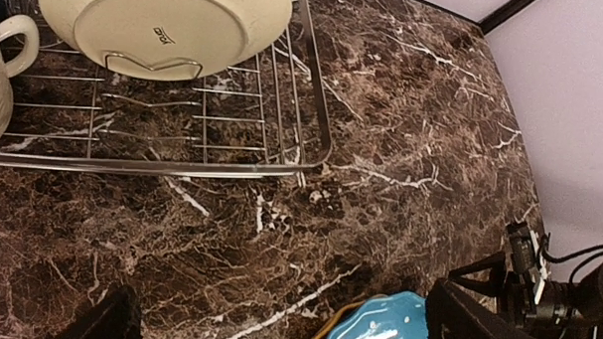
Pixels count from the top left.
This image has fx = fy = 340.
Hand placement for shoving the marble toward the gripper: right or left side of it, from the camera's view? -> left
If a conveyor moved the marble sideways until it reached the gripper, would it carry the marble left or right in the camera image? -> right
